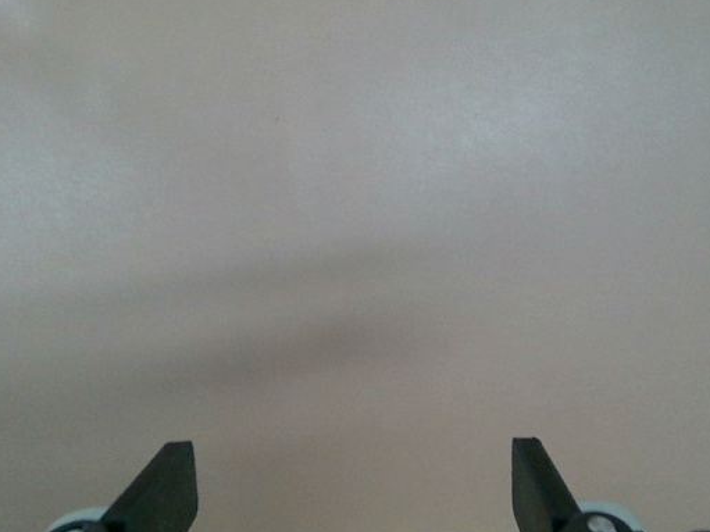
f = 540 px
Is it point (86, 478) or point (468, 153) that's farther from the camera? point (86, 478)
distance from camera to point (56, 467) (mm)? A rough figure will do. approx. 714 mm
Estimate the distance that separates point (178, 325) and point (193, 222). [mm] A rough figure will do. approx. 128 mm
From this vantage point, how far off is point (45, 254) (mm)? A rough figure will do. approx. 667 mm
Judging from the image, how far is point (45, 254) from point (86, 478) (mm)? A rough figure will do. approx. 290 mm
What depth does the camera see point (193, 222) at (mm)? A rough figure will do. approx. 642 mm
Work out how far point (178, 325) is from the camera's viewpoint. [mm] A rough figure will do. approx. 666 mm
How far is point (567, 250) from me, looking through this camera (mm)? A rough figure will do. approx. 604 mm
